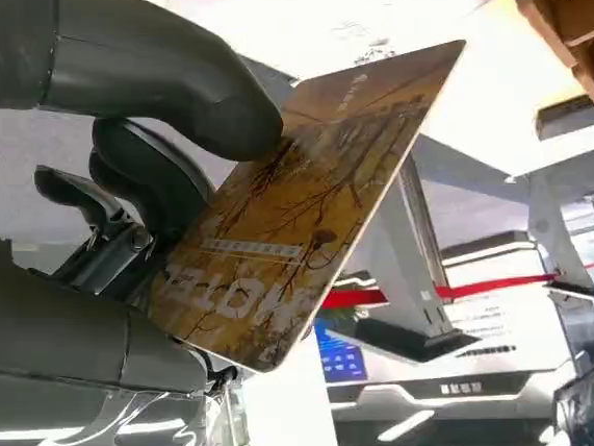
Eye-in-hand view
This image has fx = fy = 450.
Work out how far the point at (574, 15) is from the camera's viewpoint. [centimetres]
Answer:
roughly 14.8 cm
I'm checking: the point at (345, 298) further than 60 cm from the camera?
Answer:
yep
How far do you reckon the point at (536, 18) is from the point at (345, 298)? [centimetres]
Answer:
roughly 121.7 cm
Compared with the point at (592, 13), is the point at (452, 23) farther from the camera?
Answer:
yep
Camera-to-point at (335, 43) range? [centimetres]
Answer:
roughly 20.0 cm
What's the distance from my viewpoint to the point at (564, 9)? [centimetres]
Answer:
roughly 15.0 cm
